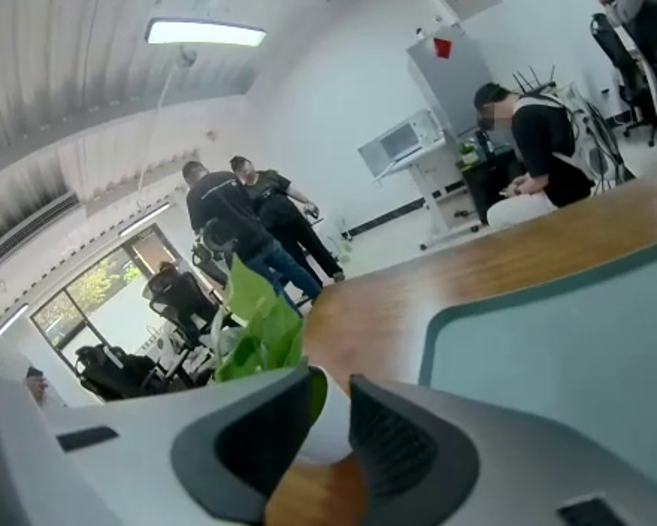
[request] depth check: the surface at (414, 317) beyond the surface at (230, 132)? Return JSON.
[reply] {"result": false}
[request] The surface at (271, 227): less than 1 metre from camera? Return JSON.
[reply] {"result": false}
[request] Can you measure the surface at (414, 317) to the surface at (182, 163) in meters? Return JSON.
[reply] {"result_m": 4.69}
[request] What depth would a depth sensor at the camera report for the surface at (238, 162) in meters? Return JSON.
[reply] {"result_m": 1.99}
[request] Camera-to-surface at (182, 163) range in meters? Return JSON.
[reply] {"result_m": 3.54}
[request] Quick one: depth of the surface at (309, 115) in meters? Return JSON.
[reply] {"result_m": 2.59}
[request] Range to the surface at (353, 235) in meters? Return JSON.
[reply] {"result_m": 3.39}
